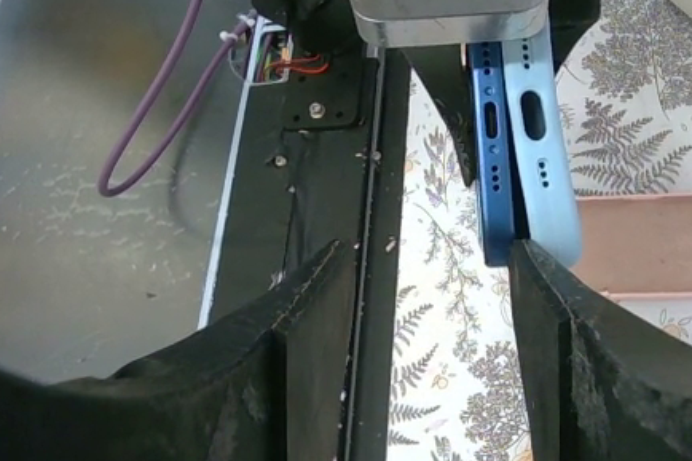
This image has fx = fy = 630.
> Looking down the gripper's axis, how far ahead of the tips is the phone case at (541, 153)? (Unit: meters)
0.018 m
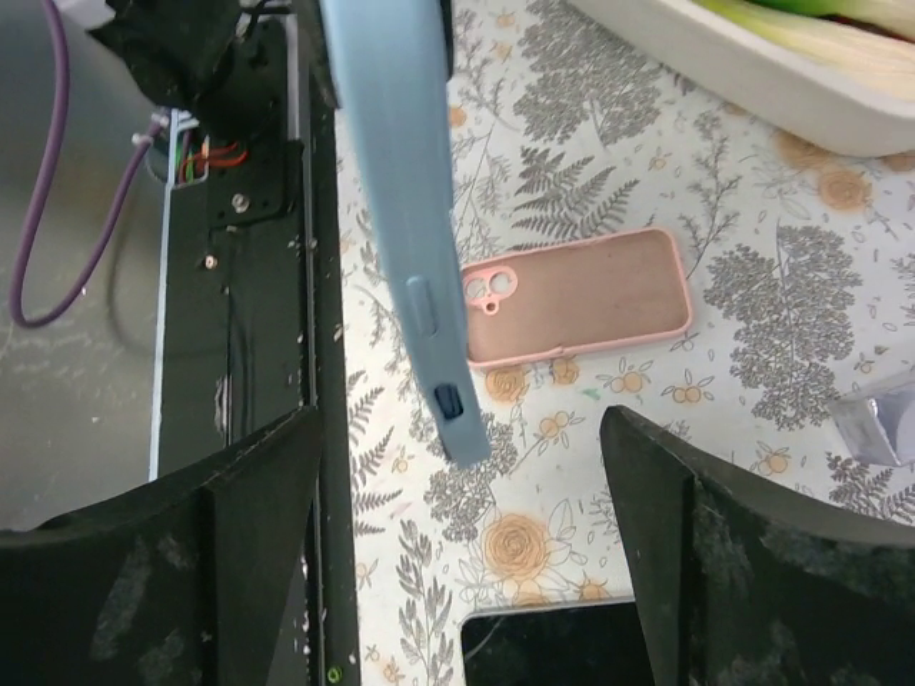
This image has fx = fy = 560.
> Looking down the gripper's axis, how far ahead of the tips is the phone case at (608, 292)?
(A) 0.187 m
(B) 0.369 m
(A) 0.187 m
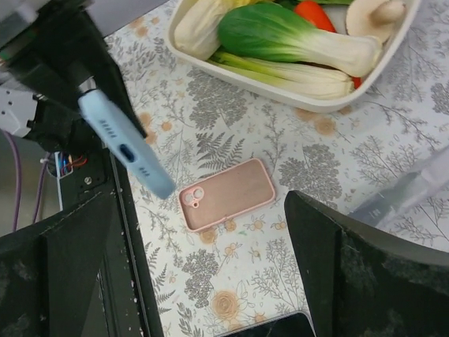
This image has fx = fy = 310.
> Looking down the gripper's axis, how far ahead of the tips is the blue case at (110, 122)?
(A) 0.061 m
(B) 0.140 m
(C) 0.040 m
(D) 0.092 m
(C) 0.040 m
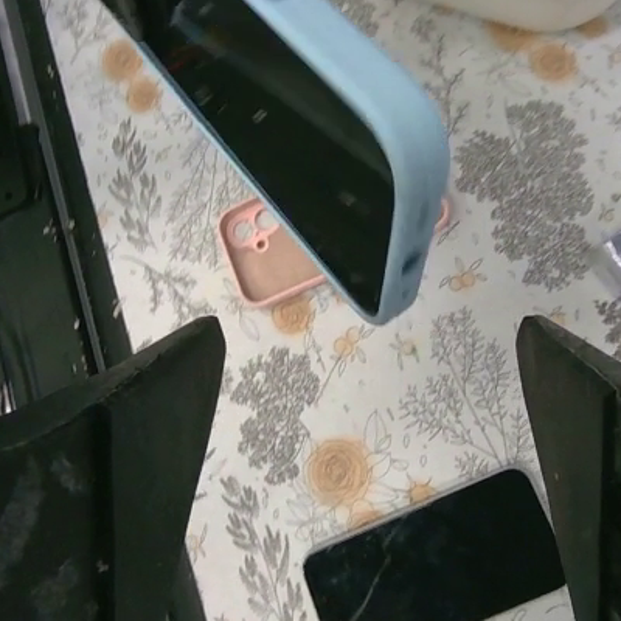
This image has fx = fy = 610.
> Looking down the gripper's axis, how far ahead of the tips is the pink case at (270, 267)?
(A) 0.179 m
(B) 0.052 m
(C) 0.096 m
(A) 0.179 m
